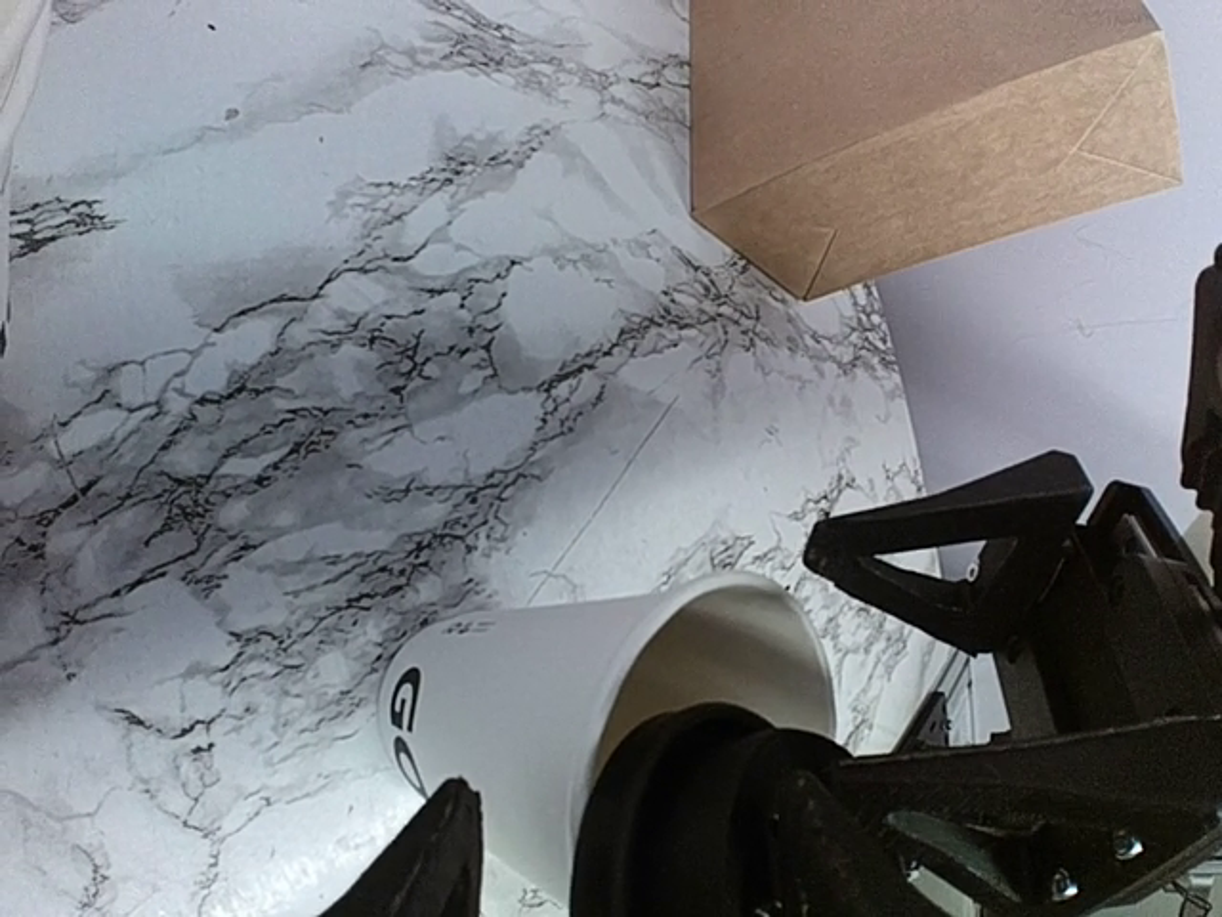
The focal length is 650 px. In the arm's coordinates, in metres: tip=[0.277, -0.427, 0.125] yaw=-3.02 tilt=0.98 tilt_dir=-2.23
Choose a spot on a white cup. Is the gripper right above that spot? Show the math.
White cup: at (516, 702)
Going straight down, the gripper lands at: (628, 806)
Offset right in the image ≈ -0.001 m
Offset up in the image ≈ 0.014 m
Image right, in the arm's axes = (cos(yaw), sin(yaw)) = (cos(-3.02), sin(-3.02)) = (-0.993, -0.121)
Image up, in the arm's axes = (-sin(yaw), cos(yaw)) = (0.121, -0.993)
Move = offset right × image right + offset up × image up = -0.001 × (-0.993, -0.121) + 0.014 × (0.121, -0.993) = (0.003, -0.014) m
New position = tip + move = (0.277, -0.427) + (0.003, -0.014) = (0.280, -0.441) m
Distance to move = √(0.003² + (-0.014)²) = 0.014 m
Lined up (within 0.02 m)? 0.014 < 0.02, so yes
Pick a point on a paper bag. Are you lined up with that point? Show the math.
Paper bag: at (875, 138)
Going straight down, the gripper lands at: (628, 806)
Offset right in the image ≈ 0.170 m
Offset up in the image ≈ 0.235 m
Image right, in the arm's axes = (cos(yaw), sin(yaw)) = (cos(-3.02), sin(-3.02)) = (-0.993, -0.121)
Image up, in the arm's axes = (-sin(yaw), cos(yaw)) = (0.121, -0.993)
Move = offset right × image right + offset up × image up = 0.170 × (-0.993, -0.121) + 0.235 × (0.121, -0.993) = (-0.140, -0.254) m
New position = tip + move = (0.277, -0.427) + (-0.140, -0.254) = (0.137, -0.681) m
Distance to move = √((-0.140)² + (-0.254)²) = 0.290 m
Lined up (within 0.02 m)? 0.290 ≥ 0.02, so no
